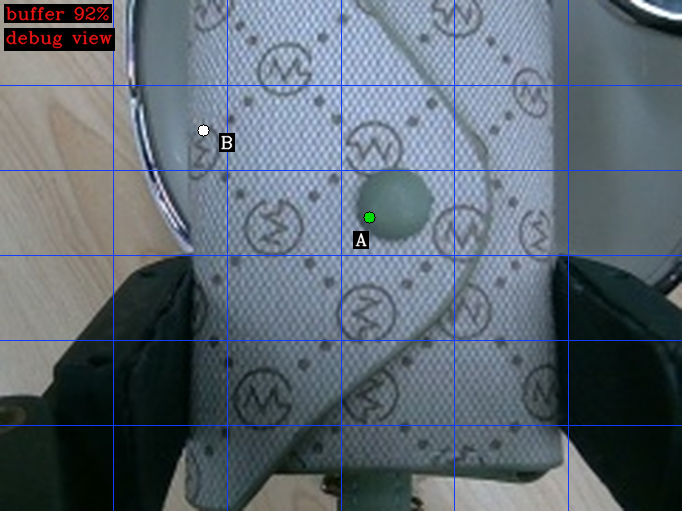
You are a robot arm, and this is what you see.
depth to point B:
3.1 inches
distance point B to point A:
1.0 inches
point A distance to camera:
3.0 inches
